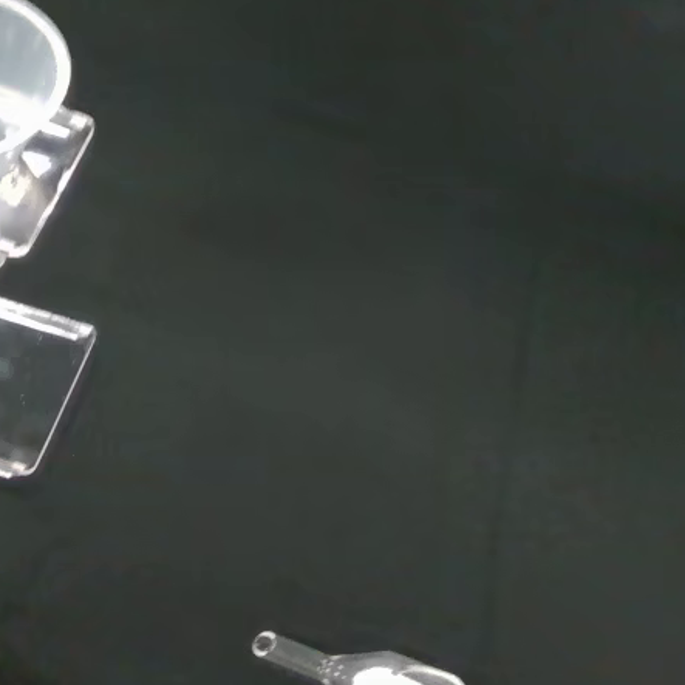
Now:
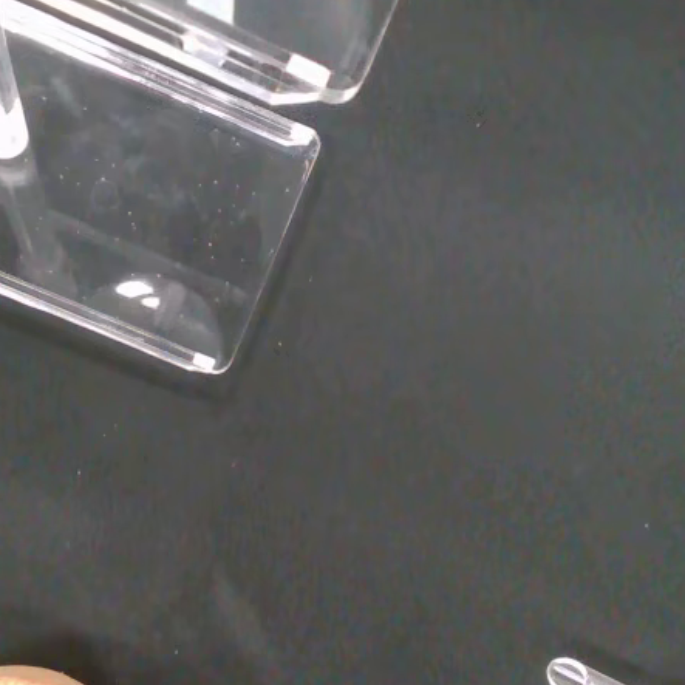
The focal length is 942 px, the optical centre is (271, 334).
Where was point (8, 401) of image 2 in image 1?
out of view
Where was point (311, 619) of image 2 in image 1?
[90, 627]
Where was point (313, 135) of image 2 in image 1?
[91, 329]
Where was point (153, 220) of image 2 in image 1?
out of view
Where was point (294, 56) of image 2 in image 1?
[0, 236]
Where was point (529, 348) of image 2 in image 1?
[236, 447]
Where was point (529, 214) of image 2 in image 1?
[233, 367]
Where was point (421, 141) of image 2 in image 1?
[162, 329]
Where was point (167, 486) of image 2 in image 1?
out of view
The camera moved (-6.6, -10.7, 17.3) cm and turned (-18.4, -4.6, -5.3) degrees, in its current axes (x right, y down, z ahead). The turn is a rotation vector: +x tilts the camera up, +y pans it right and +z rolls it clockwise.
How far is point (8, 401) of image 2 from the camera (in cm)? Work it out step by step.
Same point in image 1: out of view, so can't triangulate
Estimated depth ≈ 30.3 cm
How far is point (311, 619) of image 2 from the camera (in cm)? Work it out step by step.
Same point in image 1: (90, 627)
Lens distortion: small
With the camera's turn undone = (90, 627) rotated by (18.4, 4.6, 5.3) degrees = (163, 301)
Disparity in y = 301 − 619 = -318 px
Pixels from centre = 301 − 334 = -33 px
Depth = (focal length × move down − pixels from centre × move ahead) ÷ disparity = (942 × (-10.7) − (-33) × 17.3) ÷ (-318) = (-10079.4 − (-570.9)) ÷ (-318) = -9508.5 ÷ (-318) = 29.9 cm
